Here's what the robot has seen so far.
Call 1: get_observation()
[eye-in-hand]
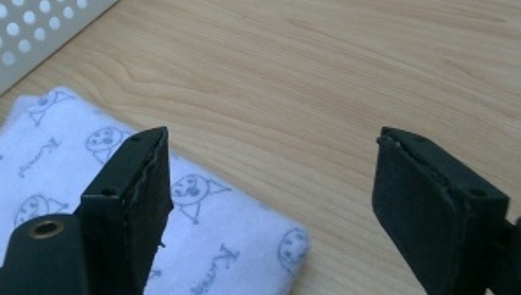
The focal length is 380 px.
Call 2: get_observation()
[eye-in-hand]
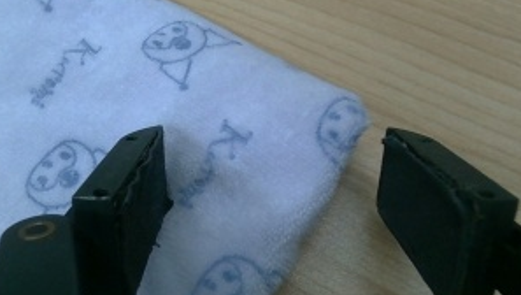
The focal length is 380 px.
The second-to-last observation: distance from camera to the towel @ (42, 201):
185mm.
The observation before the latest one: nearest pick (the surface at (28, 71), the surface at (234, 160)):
The surface at (234, 160).
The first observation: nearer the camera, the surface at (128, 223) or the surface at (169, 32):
The surface at (128, 223).
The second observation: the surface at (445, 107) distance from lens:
128mm.
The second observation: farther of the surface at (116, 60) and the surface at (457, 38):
The surface at (457, 38).
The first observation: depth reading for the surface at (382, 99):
240mm.
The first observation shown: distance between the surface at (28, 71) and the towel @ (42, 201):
148mm.
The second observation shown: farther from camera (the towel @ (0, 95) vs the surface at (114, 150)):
The towel @ (0, 95).
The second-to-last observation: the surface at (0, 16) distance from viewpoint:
246mm.
